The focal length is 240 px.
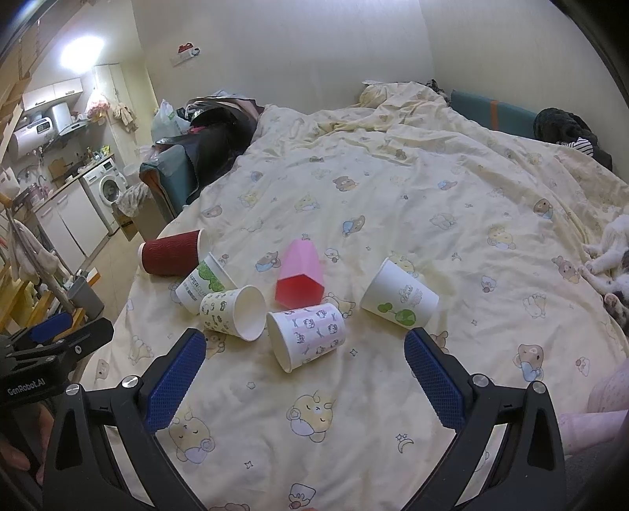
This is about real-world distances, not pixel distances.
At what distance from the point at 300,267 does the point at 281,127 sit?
38.51 inches

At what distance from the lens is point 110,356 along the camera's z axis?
268mm

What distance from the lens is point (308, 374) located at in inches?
9.91

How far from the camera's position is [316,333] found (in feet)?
0.778

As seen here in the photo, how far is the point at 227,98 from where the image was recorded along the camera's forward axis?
1.120m

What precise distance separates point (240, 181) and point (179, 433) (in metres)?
0.611

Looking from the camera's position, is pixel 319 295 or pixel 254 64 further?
pixel 254 64

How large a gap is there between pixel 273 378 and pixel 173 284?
25.9cm

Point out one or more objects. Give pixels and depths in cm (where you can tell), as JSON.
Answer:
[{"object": "pink faceted cup", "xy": [300, 276], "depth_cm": 29.8}, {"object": "cat", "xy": [607, 259]}, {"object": "pink-print cup", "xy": [308, 333], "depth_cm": 23.3}]

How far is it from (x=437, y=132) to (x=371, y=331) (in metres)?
0.826

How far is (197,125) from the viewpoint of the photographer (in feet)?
3.424

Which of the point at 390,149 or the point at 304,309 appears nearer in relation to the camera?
the point at 304,309

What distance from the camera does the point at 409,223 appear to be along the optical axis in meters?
0.403

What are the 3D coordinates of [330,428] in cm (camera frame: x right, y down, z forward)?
(2.5, 16.4, 19.7)

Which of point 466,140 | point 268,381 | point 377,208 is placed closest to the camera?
point 268,381

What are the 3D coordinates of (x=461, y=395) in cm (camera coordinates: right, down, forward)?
(5.1, 4.3, 5.7)

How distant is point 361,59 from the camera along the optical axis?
1170mm

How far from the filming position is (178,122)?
3.281 ft
